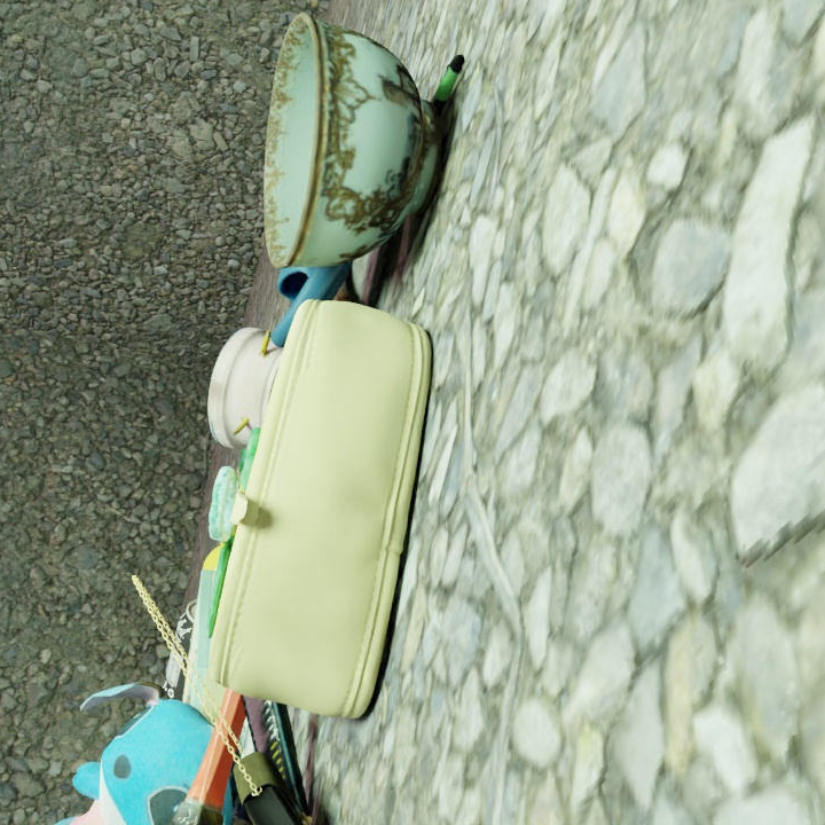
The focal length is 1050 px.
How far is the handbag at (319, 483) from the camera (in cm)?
60.0
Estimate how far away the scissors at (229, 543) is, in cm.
60.0
